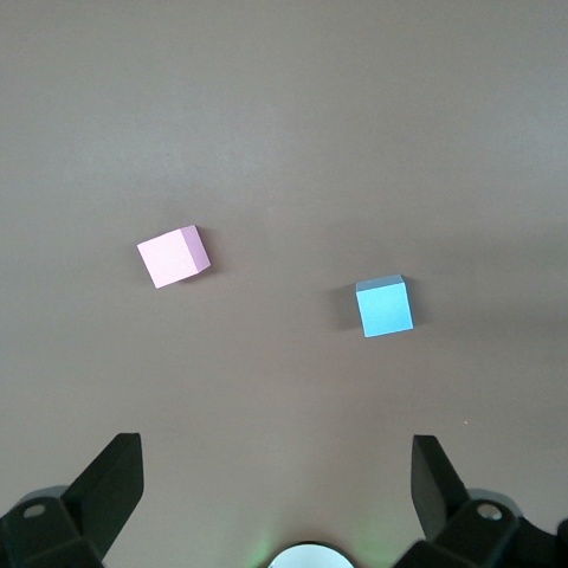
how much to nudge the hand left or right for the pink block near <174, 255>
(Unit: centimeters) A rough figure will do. Left by 15 cm
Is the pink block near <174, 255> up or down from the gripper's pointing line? Up
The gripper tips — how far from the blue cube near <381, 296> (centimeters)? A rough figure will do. Approximately 41 cm
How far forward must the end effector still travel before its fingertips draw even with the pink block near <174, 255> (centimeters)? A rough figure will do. Approximately 41 cm
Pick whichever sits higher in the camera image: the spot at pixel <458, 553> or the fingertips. The fingertips
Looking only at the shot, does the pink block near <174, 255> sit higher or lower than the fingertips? Higher
